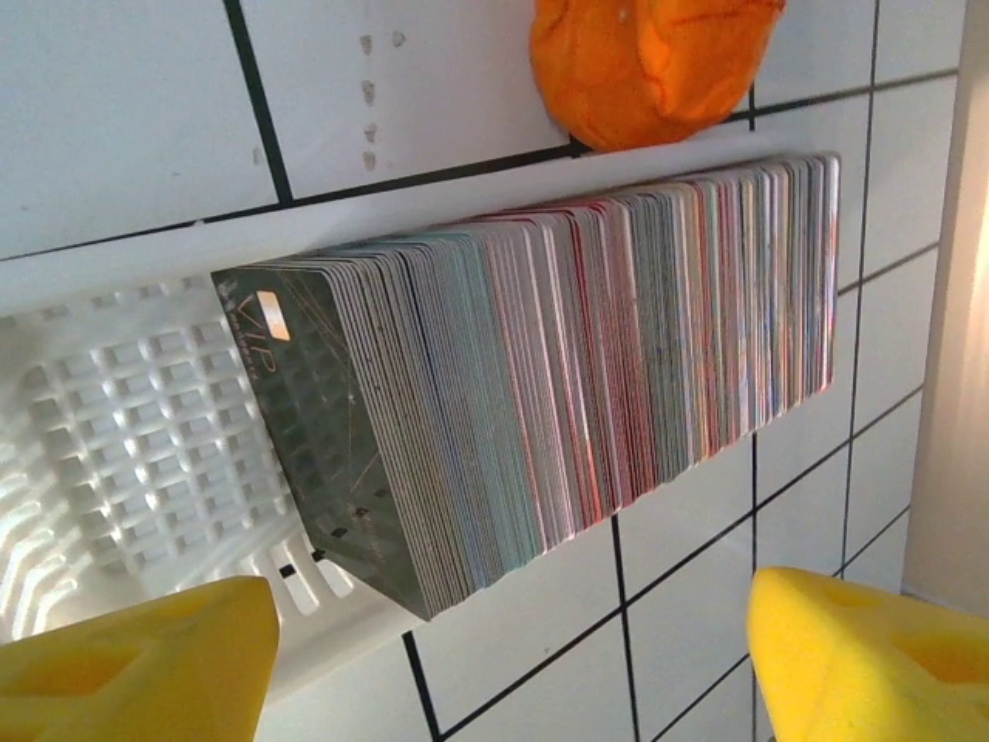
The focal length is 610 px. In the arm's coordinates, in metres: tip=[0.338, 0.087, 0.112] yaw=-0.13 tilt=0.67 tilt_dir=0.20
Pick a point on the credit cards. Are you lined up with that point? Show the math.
Credit cards: pixel (572, 387)
Where the gripper would land, going straight down: (371, 497)
Error right in the picture ≈ 0.051 m
Error up in the picture ≈ 0.017 m
Picture right, in the arm's axes = (cos(yaw), sin(yaw)) = (cos(-0.13), sin(-0.13)) = (0.992, -0.130)
Picture up, in the arm's axes = (-sin(yaw), cos(yaw)) = (0.130, 0.992)
Move = error right * picture right + error up * picture up = 0.051 * (0.992, -0.130) + 0.017 * (0.130, 0.992) = (0.053, 0.010) m
Goal = tip + move = (0.338, 0.087) + (0.053, 0.010) = (0.391, 0.097) m
Length of the move = sqrt(0.053^2 + 0.010^2) = 0.054 m
Lined up (within 0.02 m)? 0.054 >= 0.02, so no
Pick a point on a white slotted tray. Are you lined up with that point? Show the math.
White slotted tray: pixel (124, 418)
Where the gripper would land, going straight down: (371, 497)
Error right in the picture ≈ -0.038 m
Error up in the picture ≈ 0.013 m
Picture right, in the arm's axes = (cos(yaw), sin(yaw)) = (cos(-0.13), sin(-0.13)) = (0.992, -0.130)
Picture up, in the arm's axes = (-sin(yaw), cos(yaw)) = (0.130, 0.992)
Move = error right * picture right + error up * picture up = -0.038 * (0.992, -0.130) + 0.013 * (0.130, 0.992) = (-0.036, 0.018) m
Goal = tip + move = (0.338, 0.087) + (-0.036, 0.018) = (0.302, 0.105) m
Length of the move = sqrt((-0.036)^2 + 0.018^2) = 0.040 m
Lined up (within 0.02 m)? 0.040 >= 0.02, so no
